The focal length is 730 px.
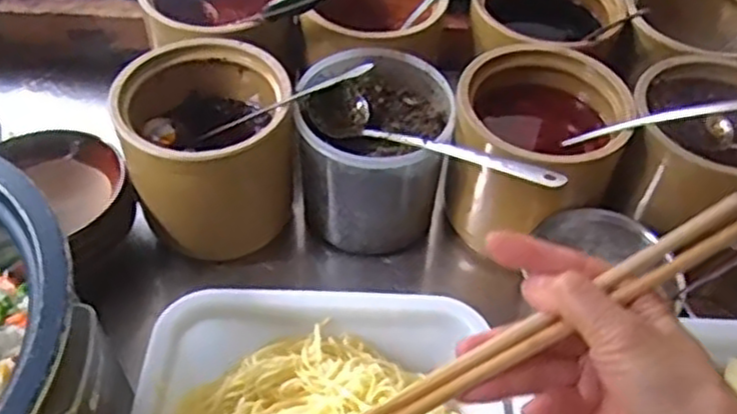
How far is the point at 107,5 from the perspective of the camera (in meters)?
0.937

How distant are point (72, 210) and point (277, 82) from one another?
0.240 m

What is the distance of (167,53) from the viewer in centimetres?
69.7

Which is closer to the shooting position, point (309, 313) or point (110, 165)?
point (309, 313)

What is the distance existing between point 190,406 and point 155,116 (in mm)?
310

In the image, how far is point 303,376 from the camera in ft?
1.826

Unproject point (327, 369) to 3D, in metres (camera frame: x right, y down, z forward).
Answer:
(-0.031, 0.126, 0.566)

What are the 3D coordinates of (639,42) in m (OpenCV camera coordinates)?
(0.286, -0.174, 0.773)

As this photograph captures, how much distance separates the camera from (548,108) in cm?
76.6

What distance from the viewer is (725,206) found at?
0.378 m

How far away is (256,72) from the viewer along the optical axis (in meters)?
0.713

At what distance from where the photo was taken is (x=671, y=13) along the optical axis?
33.65 inches

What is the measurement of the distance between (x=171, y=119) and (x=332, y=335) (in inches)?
11.54

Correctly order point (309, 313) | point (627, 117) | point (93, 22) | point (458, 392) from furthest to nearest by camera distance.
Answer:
point (93, 22)
point (627, 117)
point (309, 313)
point (458, 392)

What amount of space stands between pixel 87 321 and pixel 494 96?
485mm

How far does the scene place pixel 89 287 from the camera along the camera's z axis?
2.433 feet

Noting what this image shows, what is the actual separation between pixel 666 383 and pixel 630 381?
14 mm

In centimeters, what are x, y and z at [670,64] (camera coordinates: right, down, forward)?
(29.6, -14.0, 71.8)

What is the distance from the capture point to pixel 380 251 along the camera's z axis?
2.444 ft

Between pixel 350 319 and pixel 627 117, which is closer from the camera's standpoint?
pixel 350 319

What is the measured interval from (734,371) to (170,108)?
0.569m

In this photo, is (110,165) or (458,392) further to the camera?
(110,165)

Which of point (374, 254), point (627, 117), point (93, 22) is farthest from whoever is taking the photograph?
point (93, 22)
